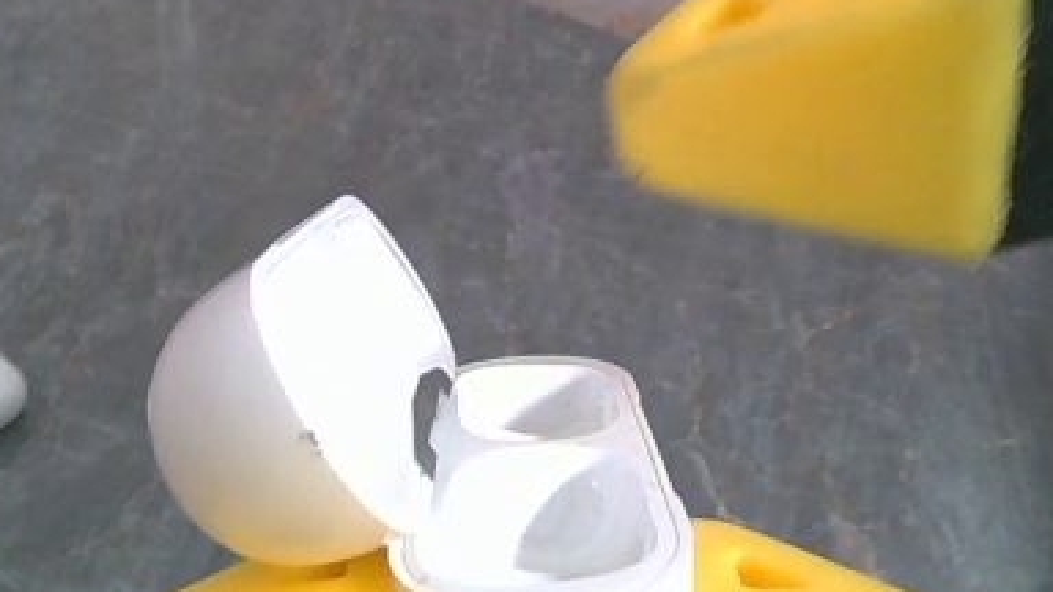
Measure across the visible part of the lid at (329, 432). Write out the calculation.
True size ~ 2.0 cm
Edge pixels: (222, 282), (399, 530)
Apparent size = sqrt((399 - 222)**2 + (530 - 282)**2) = 305 px
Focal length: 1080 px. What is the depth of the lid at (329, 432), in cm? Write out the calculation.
Distance = focal length * true size / apparent size = 1080 * 2.0 / 305 = 7.1 cm
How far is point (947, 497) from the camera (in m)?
0.47
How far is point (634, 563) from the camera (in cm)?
7.0
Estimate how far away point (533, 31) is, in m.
0.72
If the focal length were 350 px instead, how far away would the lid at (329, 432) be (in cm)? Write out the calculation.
Distance = focal length * true size / apparent size = 350 * 2.0 / 305 = 2.3 cm
